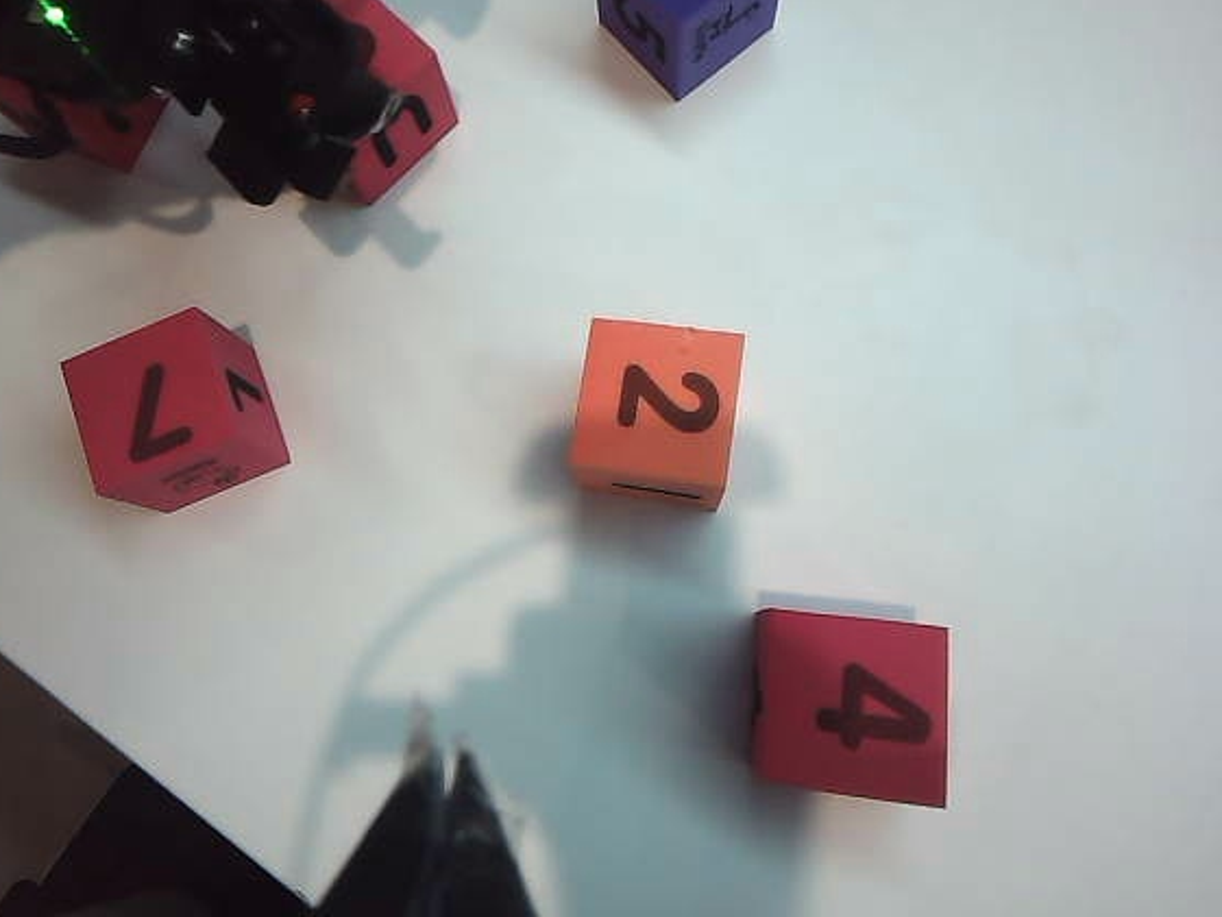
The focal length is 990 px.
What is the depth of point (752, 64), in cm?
39.6
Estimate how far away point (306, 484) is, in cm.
37.3
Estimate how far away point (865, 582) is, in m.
0.342
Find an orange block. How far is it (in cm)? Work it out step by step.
Pixel: (658, 399)
Edges: (580, 401), (733, 422)
Size in pixels = √((733 − 580)² + (422 − 401)²) = 154 px
Actual size ≈ 4.9 cm
Depth = focal length × actual size / size in pixels = 990 × 4.9 / 154 = 31.5 cm
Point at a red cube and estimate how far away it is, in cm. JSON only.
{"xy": [406, 62], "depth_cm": 35.7}
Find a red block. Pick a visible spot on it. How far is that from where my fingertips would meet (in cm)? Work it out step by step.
Where the fingertips would meet: pixel (444, 776), depth ≈ 9.6 cm
Red block: pixel (168, 399), depth ≈ 33.4 cm
Ahead = object depth − fingertip depth = 33.4 − 9.6 = 23.8 cm
Right of the fingertips ≈ -11.5 cm
Down from the fingertips ≈ -3.4 cm
Straight-line distance = √(ahead² + right² + down²) = √(23.8² + (-11.5)² + (-3.4)²) = 26.7 cm
